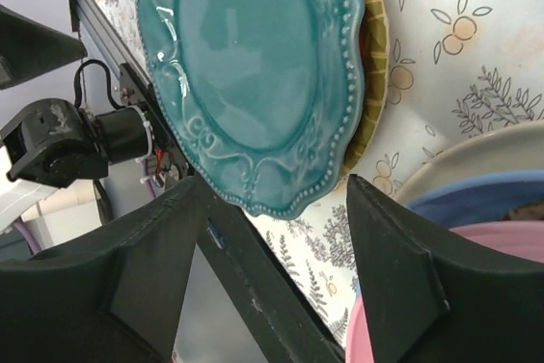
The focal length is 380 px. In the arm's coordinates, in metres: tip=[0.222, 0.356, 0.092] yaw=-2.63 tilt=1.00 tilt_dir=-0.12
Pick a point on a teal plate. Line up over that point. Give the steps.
Teal plate: pixel (250, 3)
Spot straight below the gripper: (329, 163)
Gap right in the image ≈ -0.071 m
Gap up in the image ≈ 0.066 m
Image right, in the arm's axes = (cos(yaw), sin(yaw)) = (cos(-2.63), sin(-2.63)) = (-0.872, -0.490)
Image up, in the arm's axes = (-sin(yaw), cos(yaw)) = (0.490, -0.872)
Move = gap right × image right + gap up × image up = -0.071 × (-0.872, -0.490) + 0.066 × (0.490, -0.872) = (0.094, -0.023) m
New position = tip + move = (0.222, 0.356) + (0.094, -0.023) = (0.316, 0.333) m
Distance to move = √(0.094² + (-0.023)²) = 0.097 m
Lined up before the move (within 0.02 m)? 0.097 ≥ 0.02, so no
